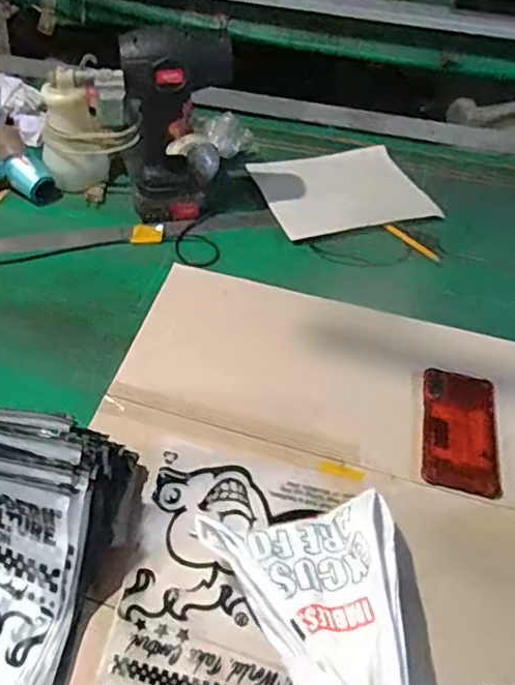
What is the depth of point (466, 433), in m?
0.731
